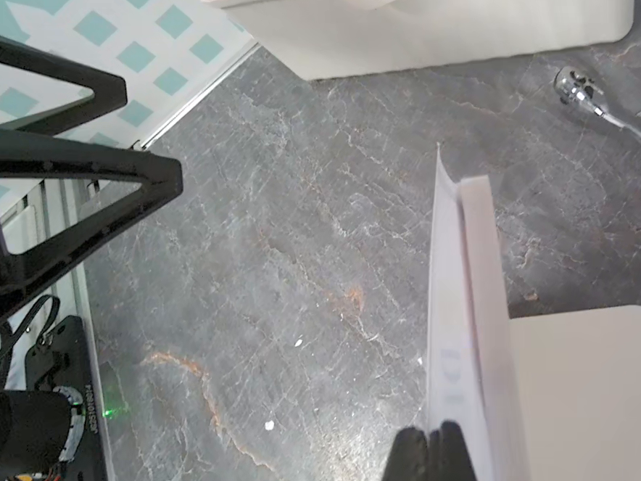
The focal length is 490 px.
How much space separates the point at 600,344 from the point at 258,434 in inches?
10.58

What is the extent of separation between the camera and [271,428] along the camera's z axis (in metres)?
0.412

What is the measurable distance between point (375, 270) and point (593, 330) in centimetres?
17.0

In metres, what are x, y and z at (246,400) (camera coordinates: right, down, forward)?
(-0.053, 0.119, 0.434)

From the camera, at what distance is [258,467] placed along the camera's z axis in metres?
0.410

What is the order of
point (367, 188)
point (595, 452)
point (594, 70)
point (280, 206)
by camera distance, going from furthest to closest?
1. point (280, 206)
2. point (367, 188)
3. point (594, 70)
4. point (595, 452)

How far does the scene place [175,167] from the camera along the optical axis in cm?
21.8

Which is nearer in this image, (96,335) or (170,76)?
(96,335)

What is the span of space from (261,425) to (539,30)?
1.185 ft

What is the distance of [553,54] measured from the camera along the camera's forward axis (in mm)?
356

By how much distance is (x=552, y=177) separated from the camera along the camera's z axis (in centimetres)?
33.2

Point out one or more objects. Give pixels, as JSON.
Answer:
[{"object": "thin sheet", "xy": [447, 295]}]

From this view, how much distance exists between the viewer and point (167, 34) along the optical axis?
602 millimetres

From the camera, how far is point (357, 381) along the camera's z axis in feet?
1.248

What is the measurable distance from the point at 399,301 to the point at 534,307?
103 mm

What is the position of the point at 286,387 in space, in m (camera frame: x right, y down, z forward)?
(-0.021, 0.107, 0.415)

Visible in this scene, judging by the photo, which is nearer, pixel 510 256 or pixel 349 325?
pixel 510 256

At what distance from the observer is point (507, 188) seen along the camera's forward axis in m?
0.350
